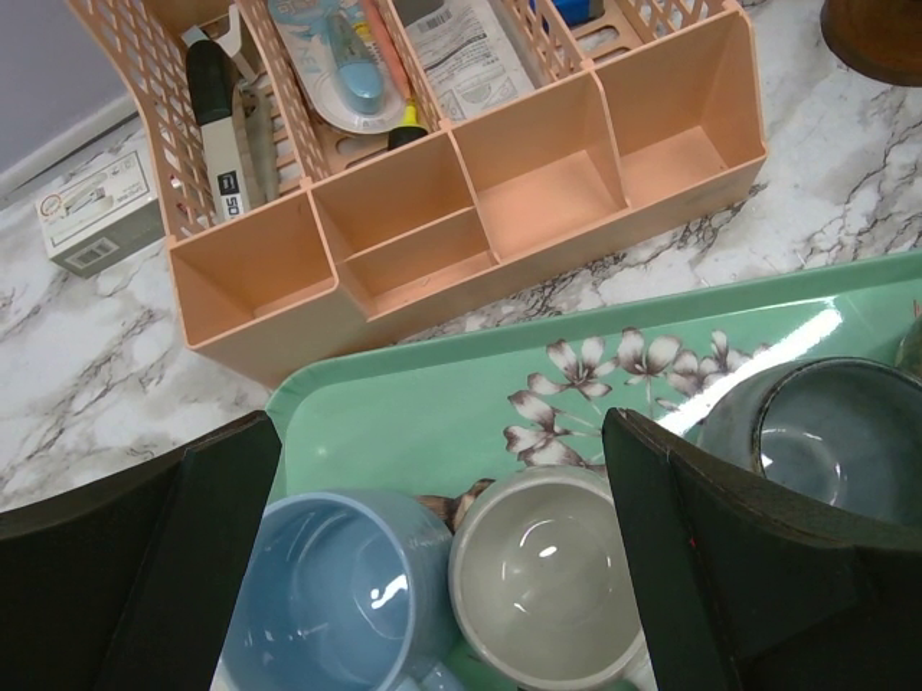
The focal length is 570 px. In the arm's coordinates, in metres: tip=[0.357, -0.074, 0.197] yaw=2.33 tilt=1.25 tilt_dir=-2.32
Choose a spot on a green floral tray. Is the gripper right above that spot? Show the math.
Green floral tray: at (434, 416)
Spot straight below the gripper: (490, 479)
Error right in the picture ≈ -0.042 m
Error up in the picture ≈ 0.048 m
Picture right, in the arm's axes = (cos(yaw), sin(yaw)) = (cos(2.33), sin(2.33)) = (-0.688, 0.725)
Picture up, in the arm's axes = (-sin(yaw), cos(yaw)) = (-0.725, -0.688)
Move = error right × picture right + error up × picture up = -0.042 × (-0.688, 0.725) + 0.048 × (-0.725, -0.688) = (-0.006, -0.063) m
Goal = tip + move = (0.357, -0.074) + (-0.006, -0.063) = (0.351, -0.137) m
Distance to move = √((-0.006)² + (-0.063)²) = 0.063 m
Lined up (within 0.02 m)? 0.063 ≥ 0.02, so no
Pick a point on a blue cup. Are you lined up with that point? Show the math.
Blue cup: at (343, 605)
Spot straight below the gripper: (490, 479)
Error right in the picture ≈ -0.093 m
Error up in the picture ≈ -0.053 m
Picture right, in the arm's axes = (cos(yaw), sin(yaw)) = (cos(2.33), sin(2.33)) = (-0.688, 0.725)
Picture up, in the arm's axes = (-sin(yaw), cos(yaw)) = (-0.725, -0.688)
Move = error right × picture right + error up × picture up = -0.093 × (-0.688, 0.725) + (-0.053) × (-0.725, -0.688) = (0.102, -0.031) m
Goal = tip + move = (0.357, -0.074) + (0.102, -0.031) = (0.459, -0.105) m
Distance to move = √(0.102² + (-0.031)²) = 0.107 m
Lined up (within 0.02 m)? 0.107 ≥ 0.02, so no
